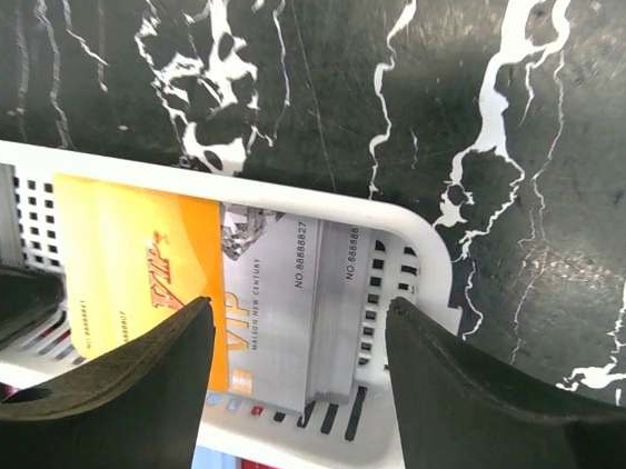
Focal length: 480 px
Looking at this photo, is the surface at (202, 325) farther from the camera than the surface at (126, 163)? No.
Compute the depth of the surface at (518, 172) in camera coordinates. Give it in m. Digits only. 0.163
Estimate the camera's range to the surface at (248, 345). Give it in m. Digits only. 0.187
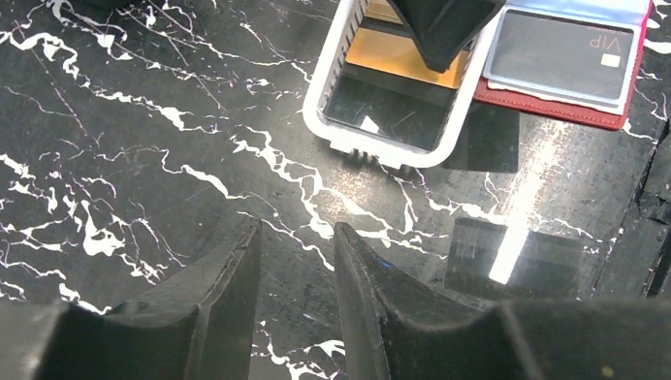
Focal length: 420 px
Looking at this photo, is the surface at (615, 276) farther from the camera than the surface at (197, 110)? No.
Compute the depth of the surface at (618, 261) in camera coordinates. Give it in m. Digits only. 0.297
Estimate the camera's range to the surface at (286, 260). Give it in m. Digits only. 0.323
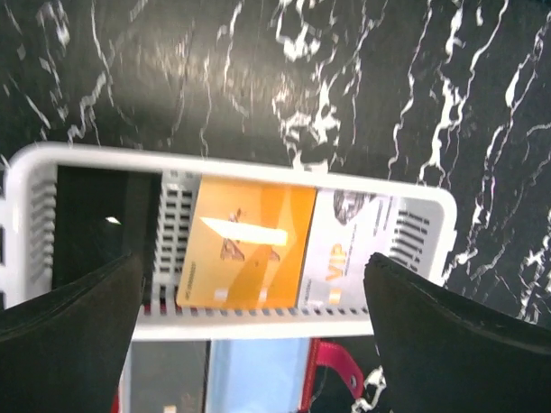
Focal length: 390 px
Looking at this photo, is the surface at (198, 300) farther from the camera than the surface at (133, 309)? Yes.
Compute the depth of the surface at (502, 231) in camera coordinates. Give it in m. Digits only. 0.348
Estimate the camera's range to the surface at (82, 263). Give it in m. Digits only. 0.224
